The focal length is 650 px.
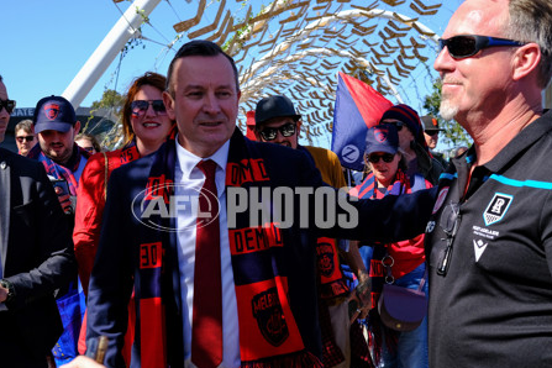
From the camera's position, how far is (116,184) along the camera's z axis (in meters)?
2.61

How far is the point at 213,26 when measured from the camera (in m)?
6.00

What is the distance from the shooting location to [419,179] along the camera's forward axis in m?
4.97

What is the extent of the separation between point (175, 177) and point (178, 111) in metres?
0.27

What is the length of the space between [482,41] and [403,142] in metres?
3.27

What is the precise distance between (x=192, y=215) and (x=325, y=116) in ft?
45.0

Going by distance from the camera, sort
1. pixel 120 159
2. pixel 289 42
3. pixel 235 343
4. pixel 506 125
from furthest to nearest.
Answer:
1. pixel 289 42
2. pixel 120 159
3. pixel 235 343
4. pixel 506 125

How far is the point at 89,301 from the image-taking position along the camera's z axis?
2.50 meters

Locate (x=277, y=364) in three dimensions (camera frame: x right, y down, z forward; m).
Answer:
(0.00, 0.67, 2.39)

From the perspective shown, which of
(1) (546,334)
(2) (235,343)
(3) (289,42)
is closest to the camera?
(1) (546,334)

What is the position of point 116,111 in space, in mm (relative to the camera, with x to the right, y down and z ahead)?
(-1389, -630, 5634)

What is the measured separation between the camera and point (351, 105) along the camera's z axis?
9.42 meters

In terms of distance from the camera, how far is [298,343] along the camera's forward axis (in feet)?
8.02

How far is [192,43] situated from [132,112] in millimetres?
1744

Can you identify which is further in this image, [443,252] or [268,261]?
[268,261]

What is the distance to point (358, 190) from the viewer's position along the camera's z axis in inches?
198

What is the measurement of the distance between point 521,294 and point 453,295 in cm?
20

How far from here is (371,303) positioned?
14.1 feet

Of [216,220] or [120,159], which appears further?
[120,159]

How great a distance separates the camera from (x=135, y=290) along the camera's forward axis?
8.16 feet

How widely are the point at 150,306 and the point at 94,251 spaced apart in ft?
5.56

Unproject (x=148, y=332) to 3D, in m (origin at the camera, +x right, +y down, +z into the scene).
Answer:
(-0.47, 0.55, 2.36)

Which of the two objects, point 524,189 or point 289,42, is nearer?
point 524,189
